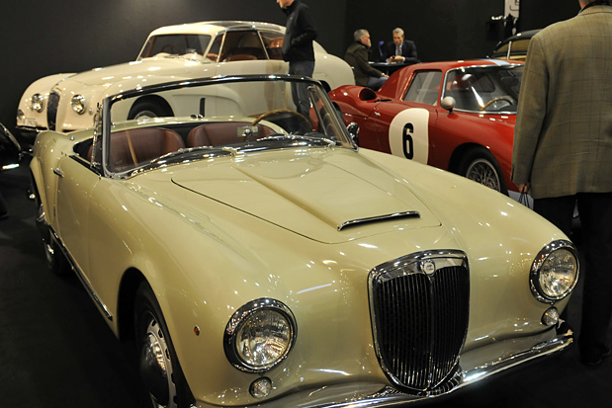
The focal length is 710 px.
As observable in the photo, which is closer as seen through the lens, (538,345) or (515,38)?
(538,345)

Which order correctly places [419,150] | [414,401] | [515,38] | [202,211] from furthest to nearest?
1. [515,38]
2. [419,150]
3. [202,211]
4. [414,401]

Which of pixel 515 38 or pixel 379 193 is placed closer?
pixel 379 193

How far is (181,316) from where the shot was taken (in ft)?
7.12

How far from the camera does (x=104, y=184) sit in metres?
3.13

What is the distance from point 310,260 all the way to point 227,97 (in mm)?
1525

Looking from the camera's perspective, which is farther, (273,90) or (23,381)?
(273,90)

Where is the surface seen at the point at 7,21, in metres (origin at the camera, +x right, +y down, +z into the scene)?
(-3.97, -2.42, 9.65)

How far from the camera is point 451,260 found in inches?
91.3

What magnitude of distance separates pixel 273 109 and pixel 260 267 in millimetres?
1660

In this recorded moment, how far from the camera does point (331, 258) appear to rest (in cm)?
230

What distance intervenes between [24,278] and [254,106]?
189 cm

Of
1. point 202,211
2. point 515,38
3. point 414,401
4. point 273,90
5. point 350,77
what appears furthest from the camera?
point 515,38

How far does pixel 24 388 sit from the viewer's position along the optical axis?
304cm

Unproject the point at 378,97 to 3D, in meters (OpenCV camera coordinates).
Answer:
(0.63, -0.93, 6.27)

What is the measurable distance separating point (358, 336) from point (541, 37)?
5.11 ft

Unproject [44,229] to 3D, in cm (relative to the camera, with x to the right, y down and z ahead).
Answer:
(-162, 16, 442)

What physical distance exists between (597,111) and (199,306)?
187cm

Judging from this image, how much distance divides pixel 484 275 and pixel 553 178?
0.82 m

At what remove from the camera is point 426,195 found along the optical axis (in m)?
2.90

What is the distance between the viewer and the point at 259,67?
8.26 m

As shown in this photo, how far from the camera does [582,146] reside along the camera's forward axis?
2970 millimetres

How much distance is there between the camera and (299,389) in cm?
216
